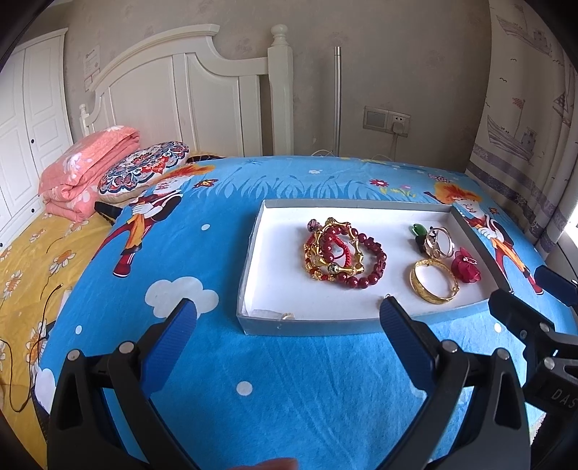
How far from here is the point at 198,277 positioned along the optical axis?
0.229 meters

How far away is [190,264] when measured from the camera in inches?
9.56

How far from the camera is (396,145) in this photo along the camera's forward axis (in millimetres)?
721

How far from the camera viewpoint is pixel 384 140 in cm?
72.3

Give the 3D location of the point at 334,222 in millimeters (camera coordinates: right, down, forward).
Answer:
(51, -17, 245)

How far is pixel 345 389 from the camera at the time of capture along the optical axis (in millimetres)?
139

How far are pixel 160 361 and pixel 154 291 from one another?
176mm

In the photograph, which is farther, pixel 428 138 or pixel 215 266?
pixel 428 138

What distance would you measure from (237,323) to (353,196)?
26.7cm

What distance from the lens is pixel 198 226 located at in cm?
30.0

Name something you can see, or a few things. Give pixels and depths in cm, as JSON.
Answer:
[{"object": "blue cartoon blanket", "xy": [289, 379], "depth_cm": 14.8}]

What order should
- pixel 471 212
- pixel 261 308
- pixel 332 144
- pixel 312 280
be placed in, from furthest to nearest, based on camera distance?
pixel 332 144 → pixel 471 212 → pixel 312 280 → pixel 261 308

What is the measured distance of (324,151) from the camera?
810 mm

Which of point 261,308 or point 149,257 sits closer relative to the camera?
point 261,308

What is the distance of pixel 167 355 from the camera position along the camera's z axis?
0.235 ft

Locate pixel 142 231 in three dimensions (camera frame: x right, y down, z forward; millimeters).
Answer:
(-228, -9, 294)

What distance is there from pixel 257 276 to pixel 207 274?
5.9 centimetres

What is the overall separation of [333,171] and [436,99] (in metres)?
0.593
